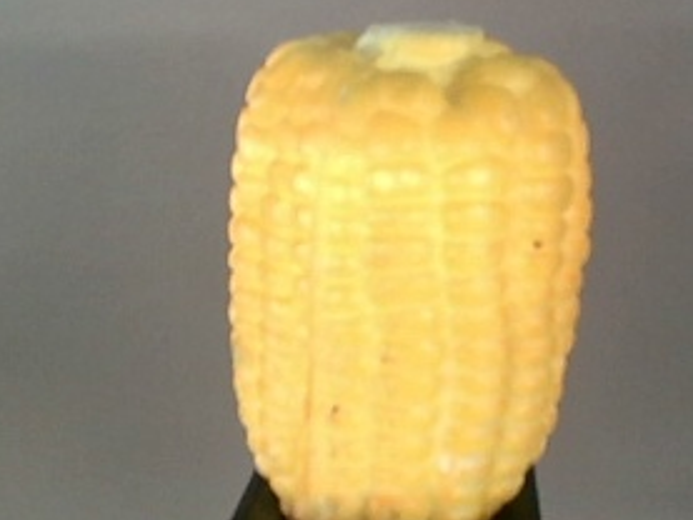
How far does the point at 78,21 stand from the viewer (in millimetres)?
280

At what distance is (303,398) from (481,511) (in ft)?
0.09

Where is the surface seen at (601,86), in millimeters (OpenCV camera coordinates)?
(75, -51, 276)

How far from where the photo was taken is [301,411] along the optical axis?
129 millimetres

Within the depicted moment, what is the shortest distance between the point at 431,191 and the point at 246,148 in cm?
2.6

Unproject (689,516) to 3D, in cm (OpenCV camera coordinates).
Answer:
(11.8, 8.8, 33.1)

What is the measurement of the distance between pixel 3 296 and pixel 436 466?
0.734 feet

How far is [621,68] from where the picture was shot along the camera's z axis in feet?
0.90

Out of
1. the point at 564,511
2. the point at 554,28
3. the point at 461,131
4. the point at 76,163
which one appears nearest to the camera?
the point at 461,131

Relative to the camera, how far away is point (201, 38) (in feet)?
0.92

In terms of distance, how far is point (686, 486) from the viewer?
1.070 ft

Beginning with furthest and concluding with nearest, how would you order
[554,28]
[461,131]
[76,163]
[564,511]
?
[564,511] → [76,163] → [554,28] → [461,131]

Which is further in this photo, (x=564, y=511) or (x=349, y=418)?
(x=564, y=511)

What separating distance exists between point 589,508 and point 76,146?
0.669ft

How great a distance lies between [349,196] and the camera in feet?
0.38

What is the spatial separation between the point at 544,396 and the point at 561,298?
0.044 feet

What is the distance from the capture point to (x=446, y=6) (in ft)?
0.89

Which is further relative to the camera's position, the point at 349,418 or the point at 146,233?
the point at 146,233

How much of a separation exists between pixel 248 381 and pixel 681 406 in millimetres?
220

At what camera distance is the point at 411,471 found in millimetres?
126

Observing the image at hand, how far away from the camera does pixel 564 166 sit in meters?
0.12

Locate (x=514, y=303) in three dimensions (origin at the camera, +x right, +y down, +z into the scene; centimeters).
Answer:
(2.1, 0.5, 11.9)

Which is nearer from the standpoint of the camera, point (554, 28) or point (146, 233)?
point (554, 28)
